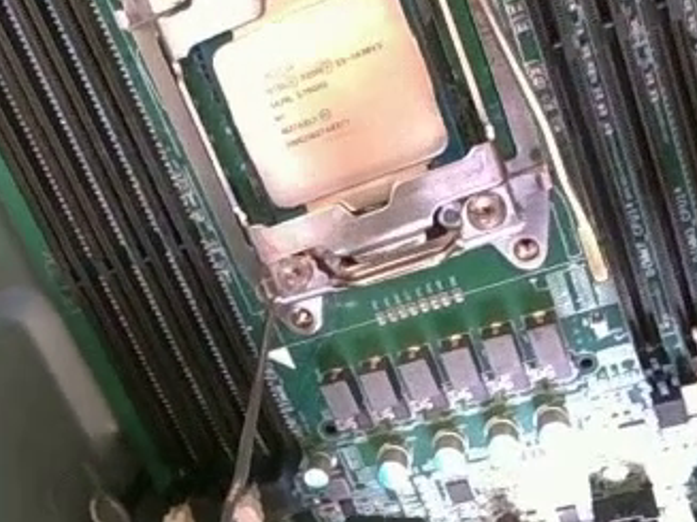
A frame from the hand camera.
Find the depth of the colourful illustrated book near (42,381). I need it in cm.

No colourful illustrated book visible.

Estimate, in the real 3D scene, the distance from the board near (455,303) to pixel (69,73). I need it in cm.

10.3

